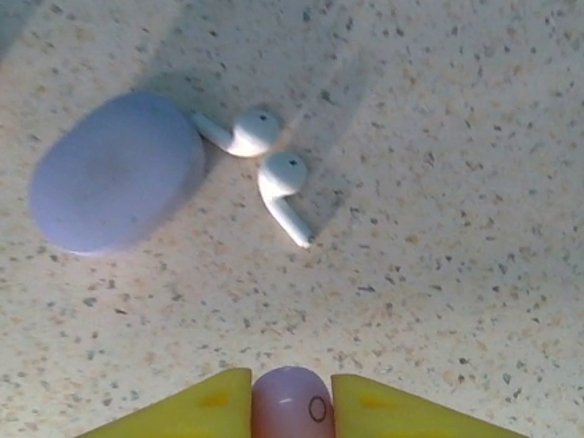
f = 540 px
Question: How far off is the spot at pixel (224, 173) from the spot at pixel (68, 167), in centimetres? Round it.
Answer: They're about 5 centimetres apart.

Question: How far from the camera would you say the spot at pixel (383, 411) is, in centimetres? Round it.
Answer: Somewhere near 8 centimetres.

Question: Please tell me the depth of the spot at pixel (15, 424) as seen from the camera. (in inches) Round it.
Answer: 7 inches or so.

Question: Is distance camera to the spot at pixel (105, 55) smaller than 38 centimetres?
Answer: yes

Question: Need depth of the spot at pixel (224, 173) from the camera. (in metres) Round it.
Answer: I'd estimate 0.19 metres.

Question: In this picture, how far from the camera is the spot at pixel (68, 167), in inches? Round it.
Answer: I'd say 7 inches.

